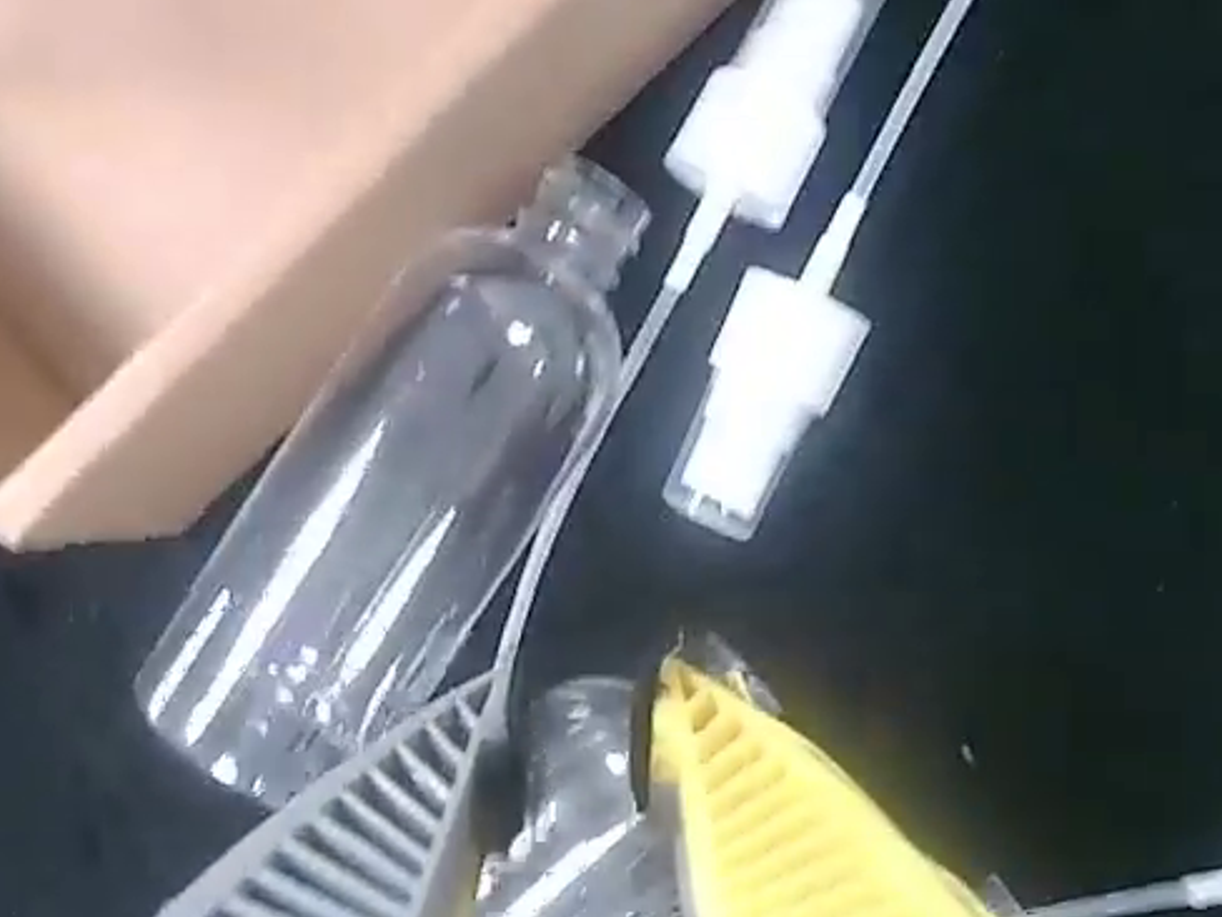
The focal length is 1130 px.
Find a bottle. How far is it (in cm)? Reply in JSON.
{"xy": [329, 612], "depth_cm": 18.9}
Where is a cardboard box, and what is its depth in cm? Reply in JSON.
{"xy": [156, 169], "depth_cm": 23.1}
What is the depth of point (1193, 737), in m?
0.200
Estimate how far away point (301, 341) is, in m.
0.190
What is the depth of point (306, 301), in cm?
18.1
